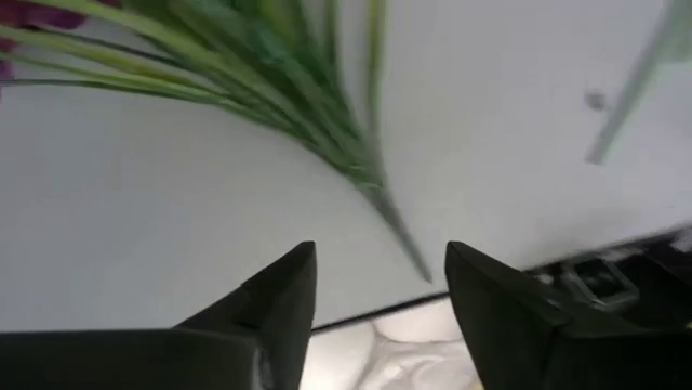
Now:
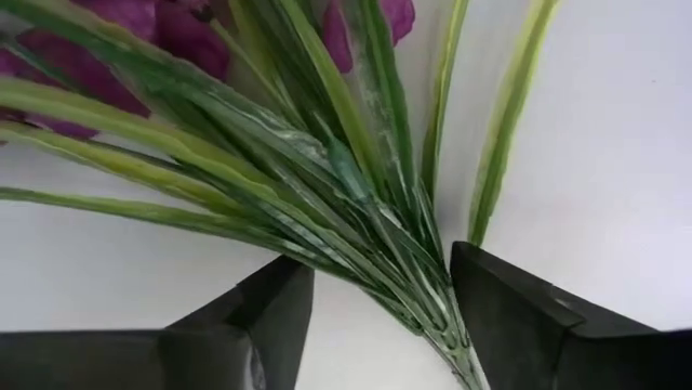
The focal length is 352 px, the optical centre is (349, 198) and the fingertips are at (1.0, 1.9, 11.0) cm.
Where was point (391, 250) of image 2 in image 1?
[310, 103]
